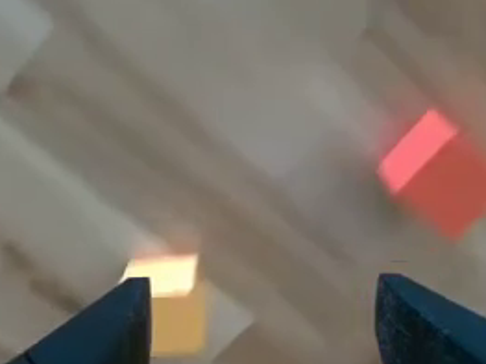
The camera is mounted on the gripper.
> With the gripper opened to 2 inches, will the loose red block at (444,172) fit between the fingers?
Yes.
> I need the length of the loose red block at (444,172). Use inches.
1.7 inches.
